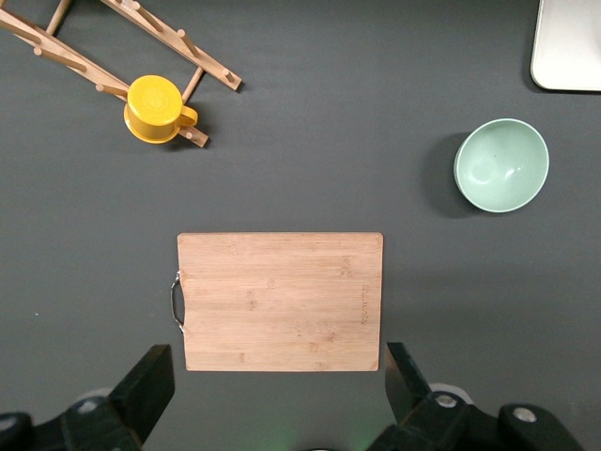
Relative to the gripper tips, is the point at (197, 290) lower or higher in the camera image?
In the camera image, the point at (197, 290) appears higher than the gripper tips.
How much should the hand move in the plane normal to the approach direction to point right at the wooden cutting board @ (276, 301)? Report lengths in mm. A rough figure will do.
It's 35 mm left and 95 mm down.
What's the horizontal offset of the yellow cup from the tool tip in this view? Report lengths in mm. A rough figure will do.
181 mm left, more or less.
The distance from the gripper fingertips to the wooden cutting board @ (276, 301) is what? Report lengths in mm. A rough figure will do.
About 446 mm.
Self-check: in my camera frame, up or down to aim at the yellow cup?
Should be up.
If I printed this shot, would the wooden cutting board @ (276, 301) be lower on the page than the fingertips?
No.
